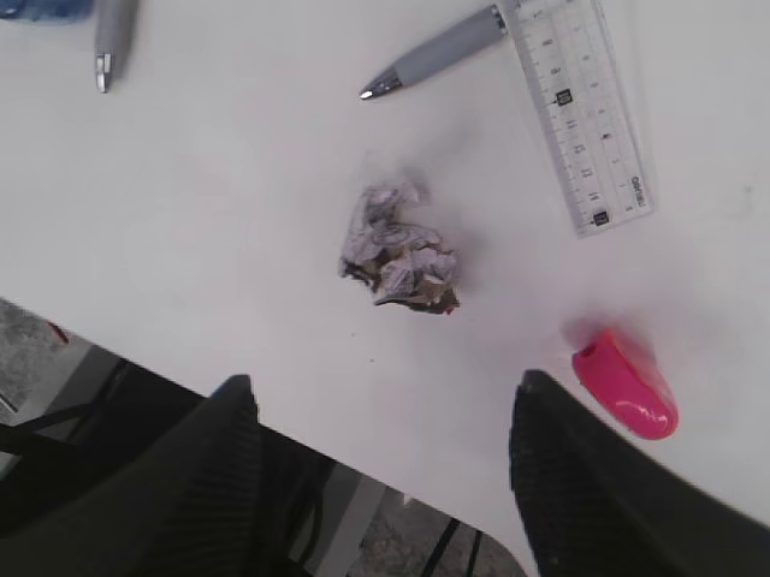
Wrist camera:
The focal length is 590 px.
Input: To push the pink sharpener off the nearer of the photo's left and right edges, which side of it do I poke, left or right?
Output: Left
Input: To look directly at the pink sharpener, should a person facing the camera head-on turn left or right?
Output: Left
